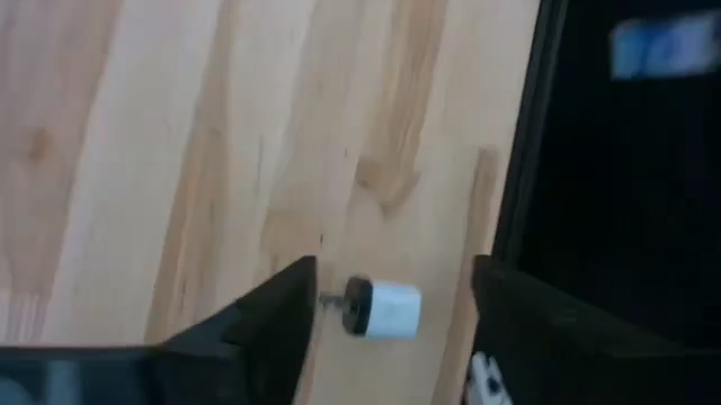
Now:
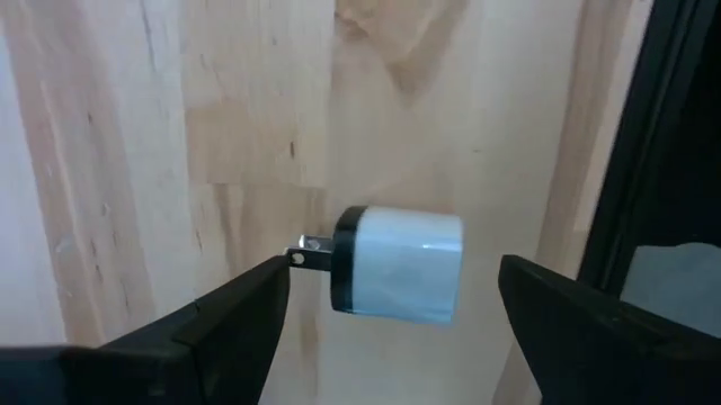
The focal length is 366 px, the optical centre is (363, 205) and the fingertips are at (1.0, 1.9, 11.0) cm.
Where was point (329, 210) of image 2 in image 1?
[337, 276]
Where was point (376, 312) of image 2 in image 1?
[379, 334]
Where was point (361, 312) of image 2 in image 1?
[371, 334]
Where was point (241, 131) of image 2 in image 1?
[295, 226]
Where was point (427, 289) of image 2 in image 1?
[402, 322]
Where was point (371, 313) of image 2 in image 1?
[376, 335]
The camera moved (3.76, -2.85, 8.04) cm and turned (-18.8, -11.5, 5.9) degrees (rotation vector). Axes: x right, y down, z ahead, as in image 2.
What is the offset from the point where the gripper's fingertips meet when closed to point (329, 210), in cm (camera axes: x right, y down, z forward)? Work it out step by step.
Same point in image 1: (337, 276)
Lens distortion: small
With the camera's turn undone = (337, 276) rotated by (18.8, 11.5, -5.9) degrees = (412, 153)
Disparity in x = 412 - 329 = 83 px
Pixels from centre = 412 - 363 = 49 px
Depth = (focal length * move right - pixels from centre * move ahead) / disparity = (366 * 3.76 - 49 * 8.04) / 83 = (1376.16 - 393.96) / 83 = 982.2 / 83 = 11.8 cm
Right of the camera = (x - centre x) * depth / focal length = (329 - 363) * 11.8 / 366 = -1.1 cm
Down from the camera = (y - centre y) * depth / focal length = (210 - 205) * 11.8 / 366 = 0.2 cm
From the fingertips = (right, down, depth) - fingertips = (-1.1, 0.2, 11.8) - (1.0, 1.9, 11.0) = (-2.1, -1.7, 0.8) cm
Would the fingertips close on that exact spot? maybe
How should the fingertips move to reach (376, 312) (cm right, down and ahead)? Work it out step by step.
Same point in image 1: (379, 334)
Lens distortion: small
With the camera's turn undone = (379, 334) rotated by (18.8, 11.5, -5.9) degrees = (459, 205)
Disparity in y = 205 - 312 = -107 px
Pixels from centre = 205 - 205 = 0 px
Depth = (focal length * move down - pixels from centre * move ahead) / disparity = (366 * (-2.85) - 0 * 8.04) / (-107) = (-1043.1 - 0) / (-107) = -1043.1 / (-107) = 9.7 cm
Right of the camera = (x - centre x) * depth / focal length = (376 - 363) * 9.7 / 366 = 0.3 cm
Down from the camera = (y - centre y) * depth / focal length = (312 - 205) * 9.7 / 366 = 2.8 cm
From the fingertips = (right, down, depth) - fingertips = (0.3, 2.8, 9.7) - (1.0, 1.9, 11.0) = (-0.7, 0.9, -1.3) cm
Would the fingertips close on that exact spot? yes
